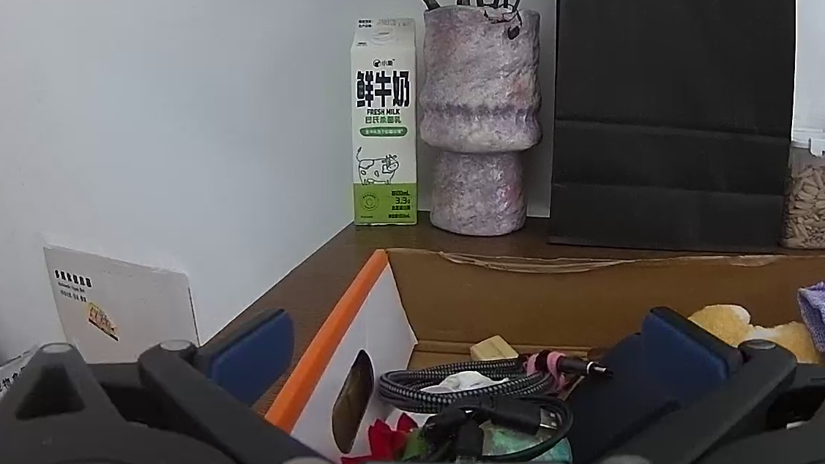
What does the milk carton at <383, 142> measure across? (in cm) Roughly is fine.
It measures about 7cm.

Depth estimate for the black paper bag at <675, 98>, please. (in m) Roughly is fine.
I'd estimate 0.52m.

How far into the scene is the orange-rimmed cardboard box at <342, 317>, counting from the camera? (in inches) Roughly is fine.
The orange-rimmed cardboard box at <342, 317> sits about 10in away.

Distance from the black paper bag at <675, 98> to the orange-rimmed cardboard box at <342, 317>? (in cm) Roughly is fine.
I get 41cm.

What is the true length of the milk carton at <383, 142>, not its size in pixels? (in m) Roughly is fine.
0.23m end to end.

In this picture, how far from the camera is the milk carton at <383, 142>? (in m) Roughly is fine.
That's 0.60m.

